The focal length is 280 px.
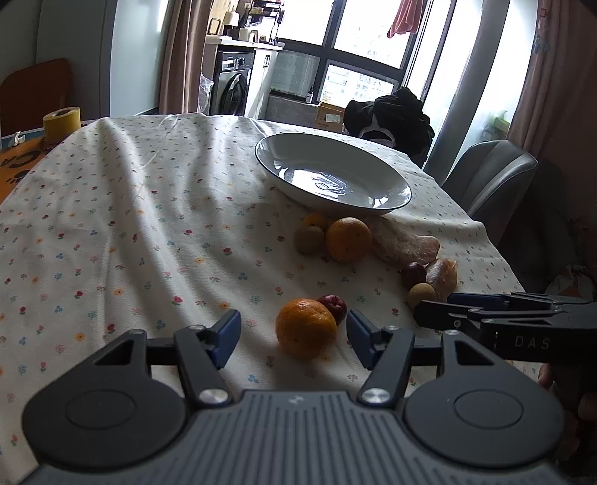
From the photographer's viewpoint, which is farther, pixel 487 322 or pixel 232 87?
pixel 232 87

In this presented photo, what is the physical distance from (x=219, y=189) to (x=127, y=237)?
4.80 inches

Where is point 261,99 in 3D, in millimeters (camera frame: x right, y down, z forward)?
(-320, -1463, 2432)

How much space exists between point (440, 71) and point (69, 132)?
6.752ft

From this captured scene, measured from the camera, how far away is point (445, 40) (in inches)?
52.20

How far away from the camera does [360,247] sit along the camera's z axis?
0.24m

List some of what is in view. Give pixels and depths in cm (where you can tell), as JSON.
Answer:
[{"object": "white plate", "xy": [388, 186], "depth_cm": 36.9}, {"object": "grey chair", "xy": [496, 175]}, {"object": "yellow tape roll", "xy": [61, 119]}, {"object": "small red fruit", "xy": [333, 304]}]

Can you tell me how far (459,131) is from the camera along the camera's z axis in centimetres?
111.0

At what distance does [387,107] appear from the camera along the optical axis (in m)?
1.14

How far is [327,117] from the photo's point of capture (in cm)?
234.2

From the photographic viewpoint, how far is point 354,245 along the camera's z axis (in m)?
0.24

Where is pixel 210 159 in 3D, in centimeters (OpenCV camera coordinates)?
(-11.2, -11.9, 34.5)

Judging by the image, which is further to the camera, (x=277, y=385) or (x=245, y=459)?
(x=277, y=385)

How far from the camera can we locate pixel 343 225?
24.2cm

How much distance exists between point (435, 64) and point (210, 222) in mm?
2088

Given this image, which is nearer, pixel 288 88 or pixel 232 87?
pixel 232 87

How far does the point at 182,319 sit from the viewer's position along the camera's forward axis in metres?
0.17

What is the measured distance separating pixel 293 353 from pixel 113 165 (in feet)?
1.04
